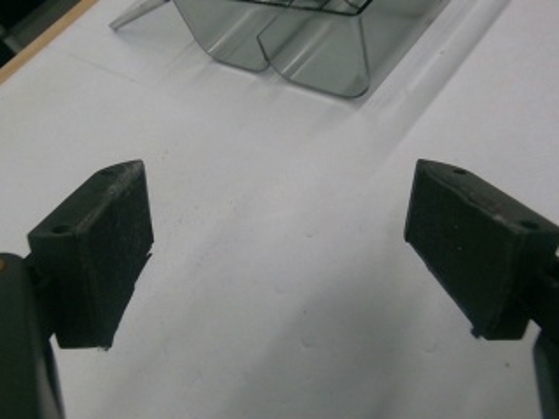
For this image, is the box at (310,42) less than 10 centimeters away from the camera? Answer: no
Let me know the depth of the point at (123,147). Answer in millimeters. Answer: 214 millimeters
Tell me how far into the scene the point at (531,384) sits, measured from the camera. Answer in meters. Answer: 0.103 meters
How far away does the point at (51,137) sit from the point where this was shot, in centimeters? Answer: 24.5 centimeters
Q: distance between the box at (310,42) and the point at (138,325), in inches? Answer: 6.4 inches
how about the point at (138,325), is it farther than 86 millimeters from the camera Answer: yes
